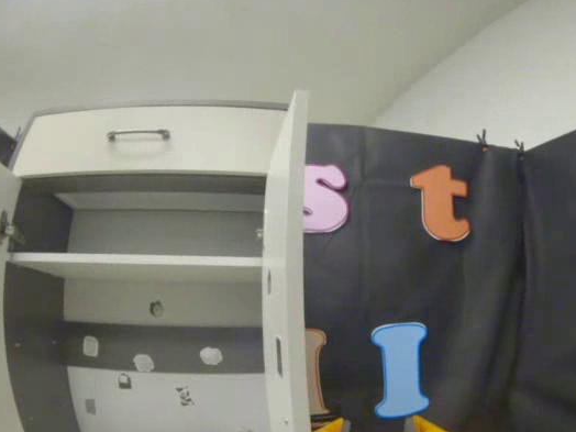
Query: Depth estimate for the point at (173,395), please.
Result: Relative to the camera, the point at (173,395) sits at a depth of 69.7 cm.
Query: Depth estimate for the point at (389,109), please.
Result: Relative to the camera, the point at (389,109) sits at a depth of 292.1 cm.
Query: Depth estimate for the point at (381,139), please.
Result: Relative to the camera, the point at (381,139) sits at a depth of 118.1 cm.
